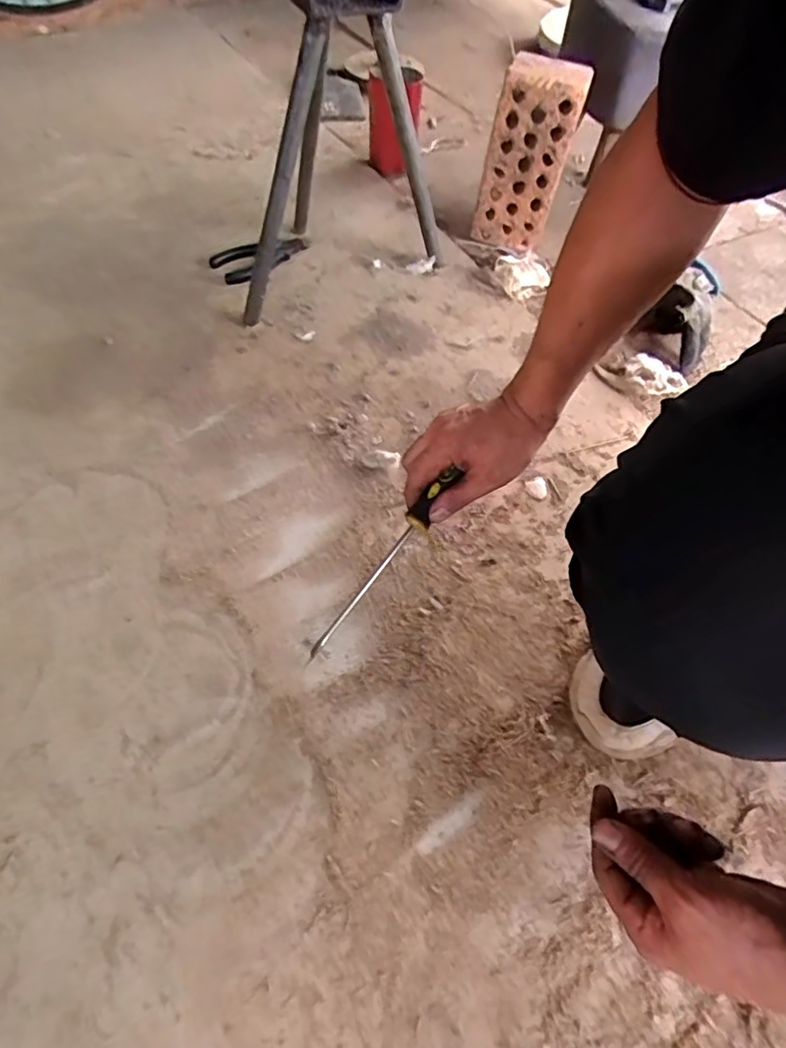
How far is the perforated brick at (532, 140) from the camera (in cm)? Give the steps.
Edges: (553, 58), (505, 249)
Real span ≈ 28.5 cm
Span in pixels = √((553 - 505)² + (249 - 58)²) = 197 px
Focal length ≈ 590 px
Depth = focal length · real span / span in pixels = 590 · 28.5 / 197 = 85.4 cm
